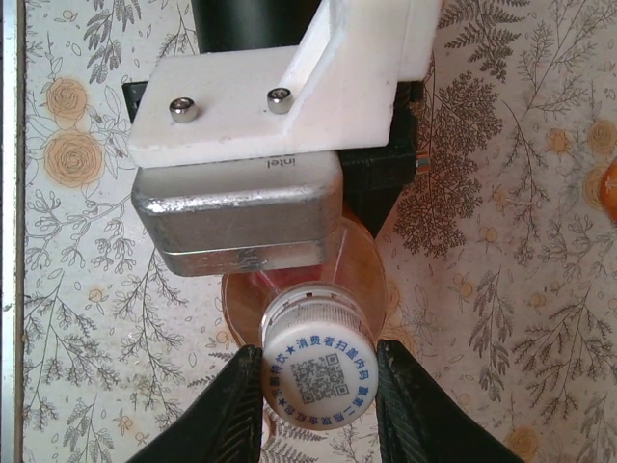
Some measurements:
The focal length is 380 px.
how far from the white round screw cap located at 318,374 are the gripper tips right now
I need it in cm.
0.5 cm
